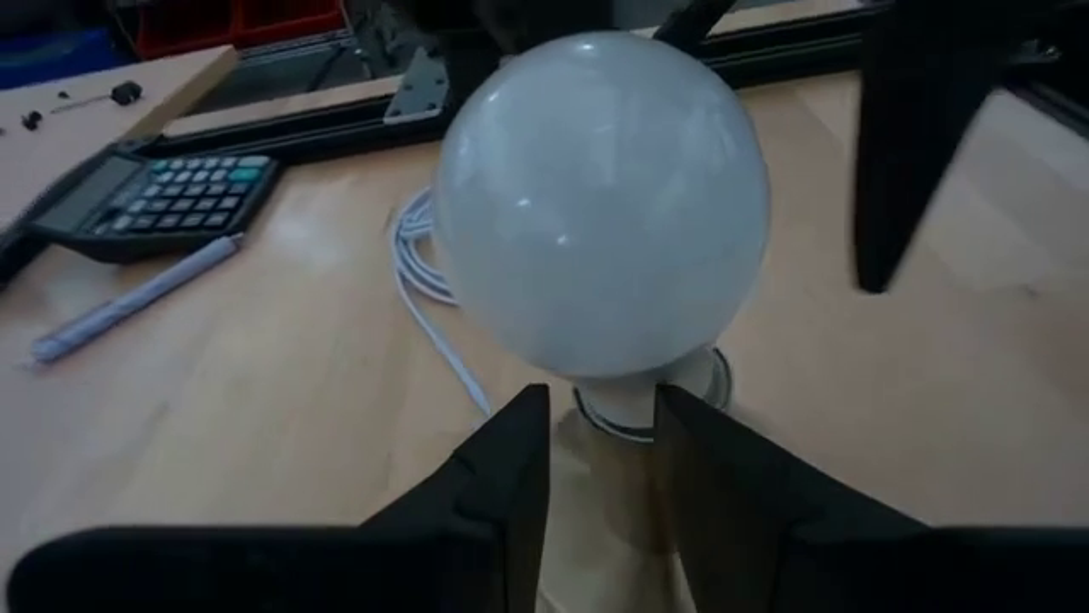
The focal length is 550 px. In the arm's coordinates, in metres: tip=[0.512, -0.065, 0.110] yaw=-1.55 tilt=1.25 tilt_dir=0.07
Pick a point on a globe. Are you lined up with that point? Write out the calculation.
Globe: pixel (594, 203)
Spot straight below the gripper: (599, 406)
Offset right in the image: about 0.004 m
Offset up in the image: about -0.004 m
Image right, in the arm's axes = (cos(yaw), sin(yaw)) = (cos(-1.55), sin(-1.55)) = (0.021, -1.000)
Image up, in the arm's axes = (-sin(yaw), cos(yaw)) = (1.000, 0.021)
Move = offset right * image right + offset up * image up = 0.004 * (0.021, -1.000) + (-0.004) * (1.000, 0.021) = (-0.004, -0.004) m
Target = tip + move = (0.512, -0.065) + (-0.004, -0.004) = (0.508, -0.069) m
Distance to move = sqrt((-0.004)^2 + (-0.004)^2) = 0.006 m
Lined up (within 0.02 m)? 0.006 < 0.02, so yes
